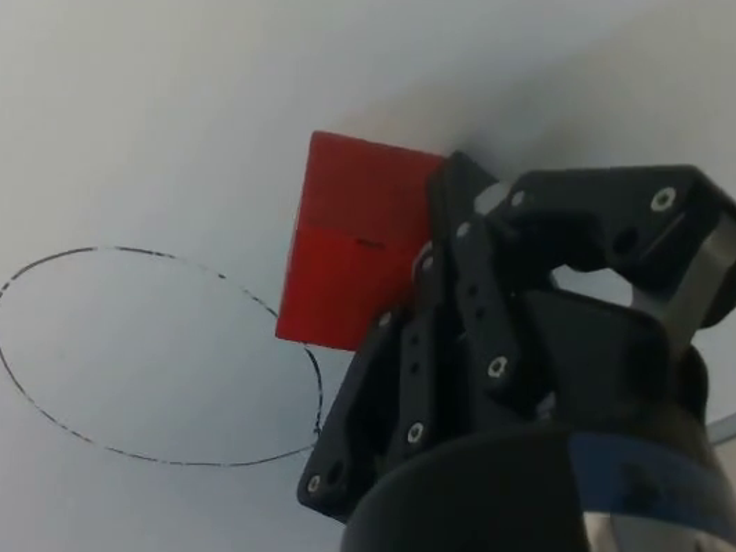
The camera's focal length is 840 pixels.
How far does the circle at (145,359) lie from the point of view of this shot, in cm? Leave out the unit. 36.1
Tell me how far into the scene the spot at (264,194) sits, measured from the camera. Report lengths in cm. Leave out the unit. 29.6
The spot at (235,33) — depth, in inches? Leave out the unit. 10.1
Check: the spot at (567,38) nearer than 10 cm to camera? no
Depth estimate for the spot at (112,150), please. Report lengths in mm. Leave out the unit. 287
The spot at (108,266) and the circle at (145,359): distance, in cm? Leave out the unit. 5.4
